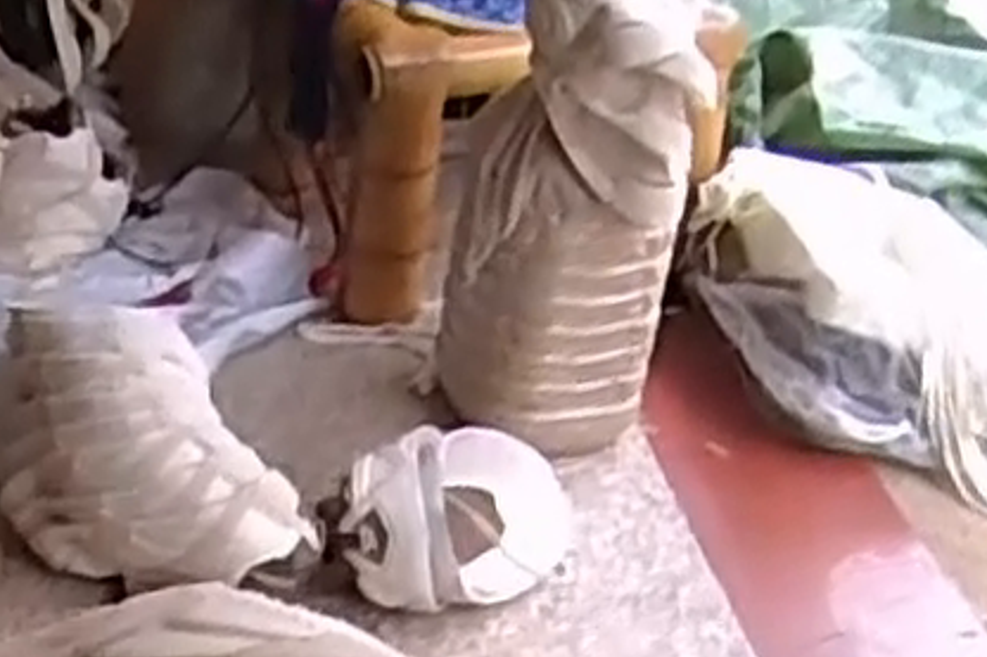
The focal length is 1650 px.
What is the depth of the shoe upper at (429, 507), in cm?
137.0
